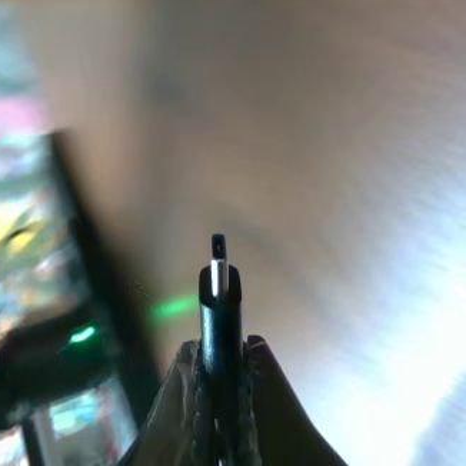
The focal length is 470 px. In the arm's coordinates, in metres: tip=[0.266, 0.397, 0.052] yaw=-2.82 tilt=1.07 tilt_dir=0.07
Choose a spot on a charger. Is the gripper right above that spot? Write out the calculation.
Charger: pixel (215, 302)
Where the gripper would land: (405, 316)
Offset right in the image ≈ 0.009 m, after correcting for the viewing angle (in raw pixels, the point is left of the landing spot)
Offset up in the image ≈ 0.020 m
Image right, in the arm's axes = (cos(yaw), sin(yaw)) = (cos(-2.82), sin(-2.82)) = (-0.949, -0.316)
Image up, in the arm's axes = (-sin(yaw), cos(yaw)) = (0.316, -0.949)
Move = offset right × image right + offset up × image up = 0.009 × (-0.949, -0.316) + 0.020 × (0.316, -0.949) = (-0.002, -0.022) m
Target = tip + move = (0.266, 0.397) + (-0.002, -0.022) = (0.264, 0.375) m
Length of the move = √((-0.002)² + (-0.022)²) = 0.022 m
Lined up (within 0.02 m)? 0.022 ≥ 0.02, so no
